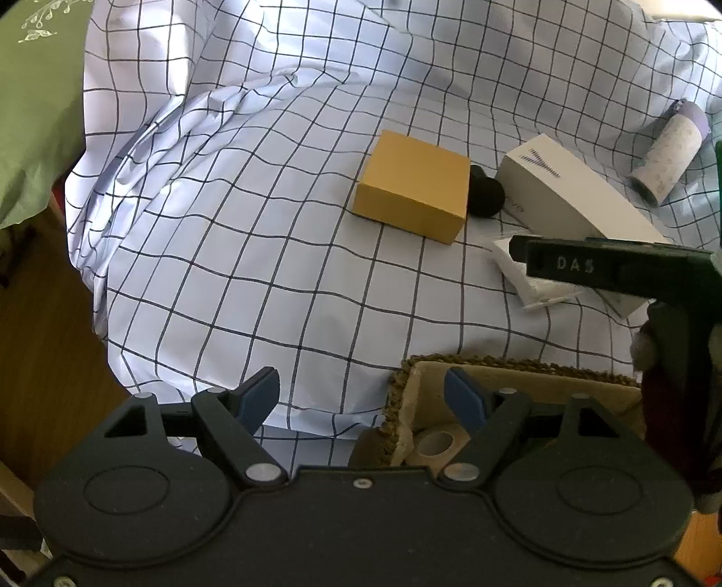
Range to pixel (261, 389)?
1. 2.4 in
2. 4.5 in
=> 2
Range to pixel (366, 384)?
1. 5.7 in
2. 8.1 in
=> 2
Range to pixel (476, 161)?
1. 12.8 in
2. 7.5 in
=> 1
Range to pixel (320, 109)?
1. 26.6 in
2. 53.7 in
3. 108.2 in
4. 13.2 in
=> 4
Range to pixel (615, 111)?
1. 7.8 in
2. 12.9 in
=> 2
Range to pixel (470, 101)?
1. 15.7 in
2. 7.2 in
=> 1
